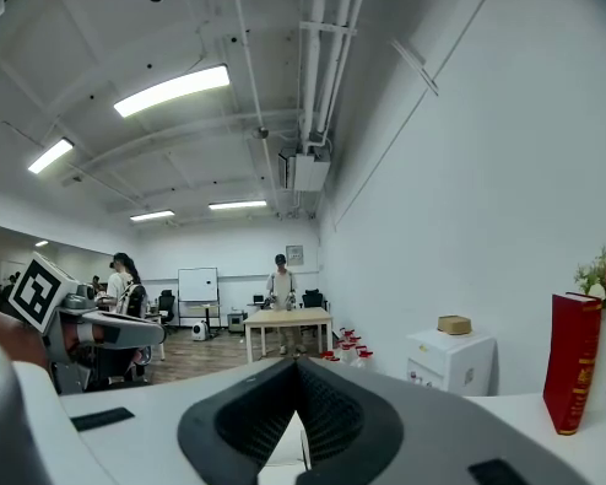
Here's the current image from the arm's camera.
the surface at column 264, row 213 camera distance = 17 feet
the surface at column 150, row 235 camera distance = 16 feet
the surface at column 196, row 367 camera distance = 7 feet
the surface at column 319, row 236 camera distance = 17 feet
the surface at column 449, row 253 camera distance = 3 feet
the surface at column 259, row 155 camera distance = 11 feet
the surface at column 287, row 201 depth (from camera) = 16 feet
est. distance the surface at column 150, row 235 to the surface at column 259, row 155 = 15 feet
